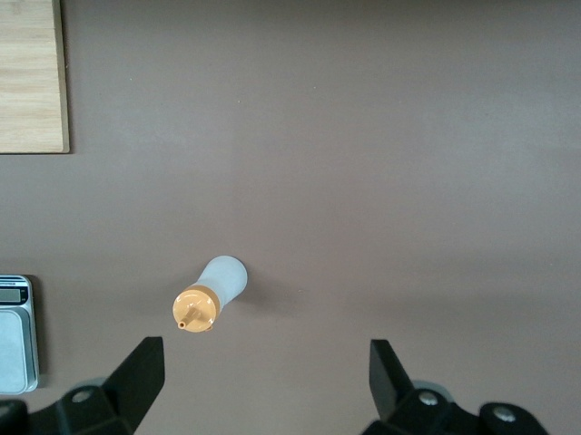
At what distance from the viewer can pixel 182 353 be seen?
1.939 ft

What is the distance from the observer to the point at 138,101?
0.549 m

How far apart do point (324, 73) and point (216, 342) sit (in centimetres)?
46.4

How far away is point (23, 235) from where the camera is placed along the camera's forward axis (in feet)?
1.916

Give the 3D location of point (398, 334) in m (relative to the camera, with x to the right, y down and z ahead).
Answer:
(0.170, 0.188, 0.566)

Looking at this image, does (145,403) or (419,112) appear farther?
(419,112)

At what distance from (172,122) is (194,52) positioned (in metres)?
0.113

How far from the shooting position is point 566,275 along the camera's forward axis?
0.541 metres

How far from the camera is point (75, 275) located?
1.924 ft

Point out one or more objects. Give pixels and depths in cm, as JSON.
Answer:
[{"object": "bottle", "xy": [211, 295], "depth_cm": 42.1}]

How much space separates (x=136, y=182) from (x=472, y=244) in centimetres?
54.0

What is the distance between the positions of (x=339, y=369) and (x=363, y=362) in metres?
0.041

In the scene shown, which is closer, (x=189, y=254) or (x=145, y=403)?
(x=145, y=403)

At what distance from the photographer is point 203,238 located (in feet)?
1.860

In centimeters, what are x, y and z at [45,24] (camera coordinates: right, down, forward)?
(-37.5, -29.6, 53.0)

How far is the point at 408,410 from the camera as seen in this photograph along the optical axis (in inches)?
3.93

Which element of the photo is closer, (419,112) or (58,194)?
(419,112)

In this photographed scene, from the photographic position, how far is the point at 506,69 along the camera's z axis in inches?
20.21
